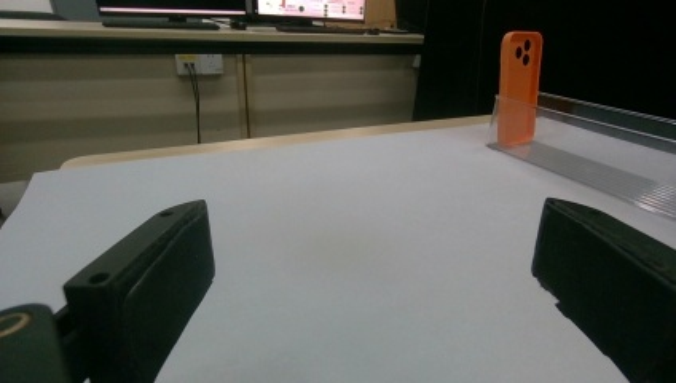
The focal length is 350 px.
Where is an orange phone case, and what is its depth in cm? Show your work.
Pixel: (522, 43)
Edge pixels: (516, 145), (522, 31)
Size in the image = √((522 - 516)² + (145 - 31)²) = 114 px
Physical size ≈ 15.4 cm
Depth = focal length × physical size / size in the image = 350 × 15.4 / 114 = 47.3 cm
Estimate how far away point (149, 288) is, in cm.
6.4
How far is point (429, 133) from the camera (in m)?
0.547
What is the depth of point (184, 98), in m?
1.354
